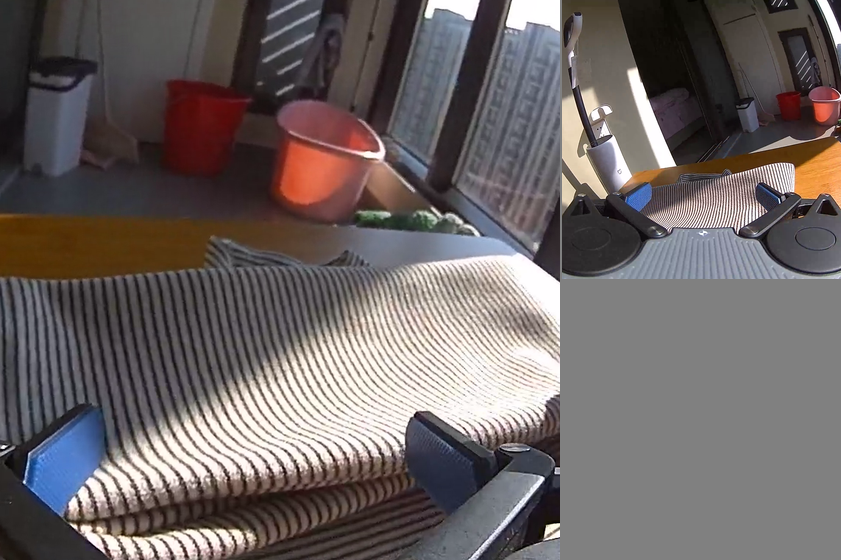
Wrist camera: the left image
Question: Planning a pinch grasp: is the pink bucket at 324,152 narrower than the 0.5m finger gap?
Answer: Yes

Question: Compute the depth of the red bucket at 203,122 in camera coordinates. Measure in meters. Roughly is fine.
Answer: 2.0m

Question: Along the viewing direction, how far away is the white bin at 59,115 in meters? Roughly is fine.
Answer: 1.7m

